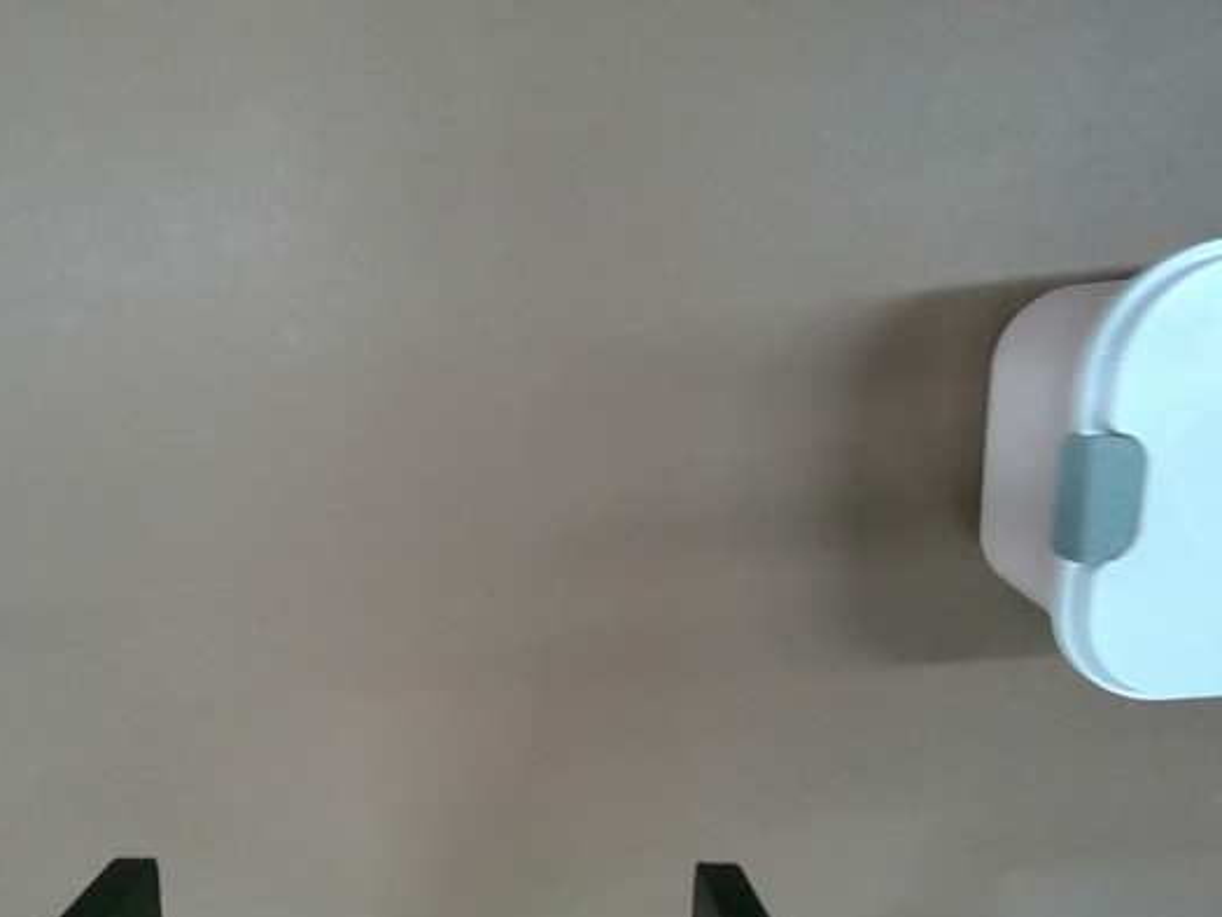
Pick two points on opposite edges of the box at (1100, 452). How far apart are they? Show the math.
True size ≈ 21.2 cm
Edges: (1100, 285), (1100, 684)
Apparent size = 684 - 285 = 399 px
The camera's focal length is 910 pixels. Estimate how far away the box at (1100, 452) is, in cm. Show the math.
Distance from the camera = focal length × true size / apparent size = 910 × 21.2 / 399 = 48.4 cm
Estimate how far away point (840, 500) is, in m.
0.610
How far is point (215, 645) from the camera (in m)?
0.641
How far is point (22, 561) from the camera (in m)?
0.622
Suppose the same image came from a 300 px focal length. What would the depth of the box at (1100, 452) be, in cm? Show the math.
Distance from the camera = focal length × true size / apparent size = 300 × 21.2 / 399 = 15.9 cm
